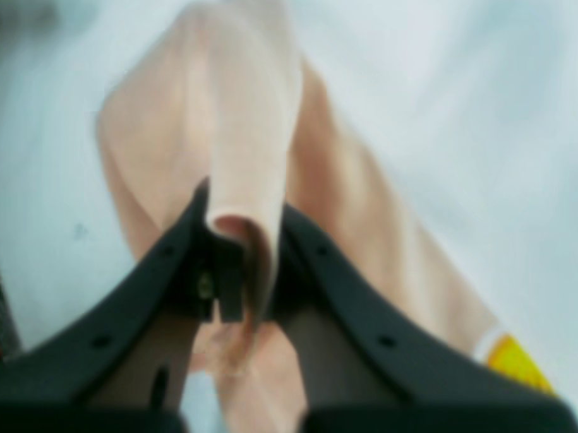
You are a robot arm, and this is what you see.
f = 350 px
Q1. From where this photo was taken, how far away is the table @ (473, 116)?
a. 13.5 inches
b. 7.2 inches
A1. b

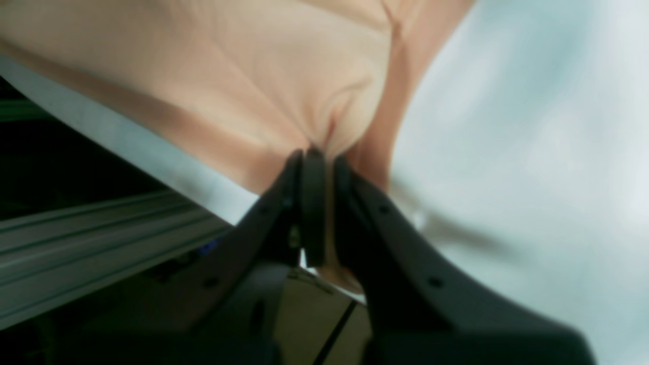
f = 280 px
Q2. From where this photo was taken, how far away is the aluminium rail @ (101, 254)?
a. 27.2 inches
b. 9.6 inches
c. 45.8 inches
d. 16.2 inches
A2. b

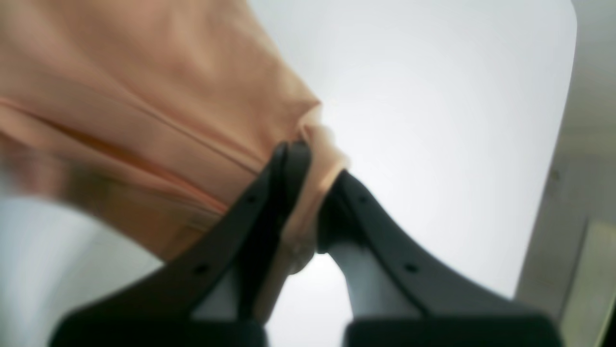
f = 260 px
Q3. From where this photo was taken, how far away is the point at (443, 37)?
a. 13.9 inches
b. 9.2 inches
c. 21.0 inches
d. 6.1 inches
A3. a

